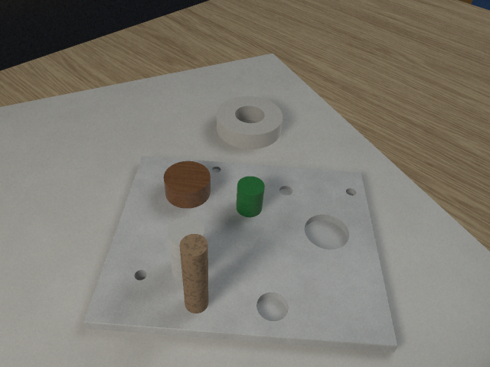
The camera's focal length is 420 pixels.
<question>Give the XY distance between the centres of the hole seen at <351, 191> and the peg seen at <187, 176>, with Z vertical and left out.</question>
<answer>0.15 m.</answer>
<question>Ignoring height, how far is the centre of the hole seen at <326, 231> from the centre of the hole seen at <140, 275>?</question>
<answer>0.15 m.</answer>
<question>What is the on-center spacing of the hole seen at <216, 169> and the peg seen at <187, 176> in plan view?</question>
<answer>0.04 m.</answer>
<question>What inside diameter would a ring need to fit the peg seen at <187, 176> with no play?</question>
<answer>0.04 m.</answer>
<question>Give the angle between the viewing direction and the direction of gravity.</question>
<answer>46°.</answer>
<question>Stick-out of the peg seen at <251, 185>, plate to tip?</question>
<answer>0.03 m.</answer>
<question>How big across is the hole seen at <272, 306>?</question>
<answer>0.02 m.</answer>
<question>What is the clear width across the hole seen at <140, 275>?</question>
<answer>0.01 m.</answer>
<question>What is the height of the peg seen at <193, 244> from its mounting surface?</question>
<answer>0.07 m.</answer>
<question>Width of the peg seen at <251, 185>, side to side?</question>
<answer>0.02 m.</answer>
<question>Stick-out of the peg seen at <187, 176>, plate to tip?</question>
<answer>0.02 m.</answer>
